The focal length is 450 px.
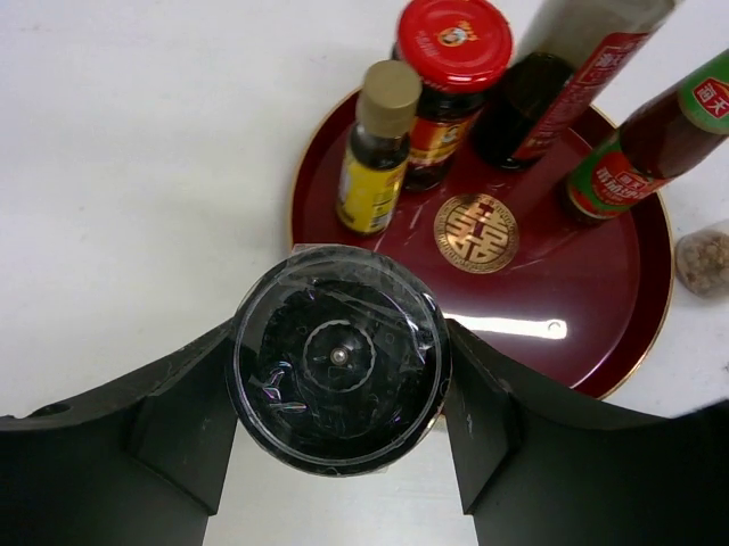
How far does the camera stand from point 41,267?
0.326 meters

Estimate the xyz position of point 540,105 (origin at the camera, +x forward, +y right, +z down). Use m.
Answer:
(0.294, 0.123, -0.116)

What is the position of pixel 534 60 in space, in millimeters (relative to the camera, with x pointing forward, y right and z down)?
(280, 114, -139)

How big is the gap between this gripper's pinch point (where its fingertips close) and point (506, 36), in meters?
0.200

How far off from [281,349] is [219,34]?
0.376 m

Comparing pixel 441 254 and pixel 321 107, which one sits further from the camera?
pixel 321 107

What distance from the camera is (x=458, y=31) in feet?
0.797

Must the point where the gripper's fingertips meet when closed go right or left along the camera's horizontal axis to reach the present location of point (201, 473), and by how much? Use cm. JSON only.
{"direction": "left", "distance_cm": 3.2}

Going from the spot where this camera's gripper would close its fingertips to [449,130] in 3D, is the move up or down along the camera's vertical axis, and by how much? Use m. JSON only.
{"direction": "up", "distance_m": 0.111}

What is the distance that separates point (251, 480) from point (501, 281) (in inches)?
9.26

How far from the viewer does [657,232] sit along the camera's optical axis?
0.356m

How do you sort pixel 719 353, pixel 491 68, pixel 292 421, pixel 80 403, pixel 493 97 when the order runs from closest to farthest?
1. pixel 80 403
2. pixel 292 421
3. pixel 491 68
4. pixel 493 97
5. pixel 719 353

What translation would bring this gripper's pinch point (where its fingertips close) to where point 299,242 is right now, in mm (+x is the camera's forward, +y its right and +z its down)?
(181, -38, -44)

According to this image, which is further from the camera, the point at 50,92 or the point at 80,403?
the point at 50,92

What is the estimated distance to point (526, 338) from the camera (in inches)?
13.31

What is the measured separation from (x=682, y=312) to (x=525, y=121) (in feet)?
0.685

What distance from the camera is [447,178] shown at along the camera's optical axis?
0.370 m

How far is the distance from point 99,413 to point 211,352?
0.043 m

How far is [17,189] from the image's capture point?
1.115 ft

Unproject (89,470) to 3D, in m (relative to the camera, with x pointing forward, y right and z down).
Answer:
(0.062, -0.038, 0.027)

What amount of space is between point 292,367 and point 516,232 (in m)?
0.291

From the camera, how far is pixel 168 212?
345mm

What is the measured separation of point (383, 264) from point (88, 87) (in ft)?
1.216

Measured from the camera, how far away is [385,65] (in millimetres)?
212

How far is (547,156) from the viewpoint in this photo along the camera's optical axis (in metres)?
0.384

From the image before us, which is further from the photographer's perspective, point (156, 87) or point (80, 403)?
point (156, 87)

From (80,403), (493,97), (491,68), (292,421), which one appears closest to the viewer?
(80,403)
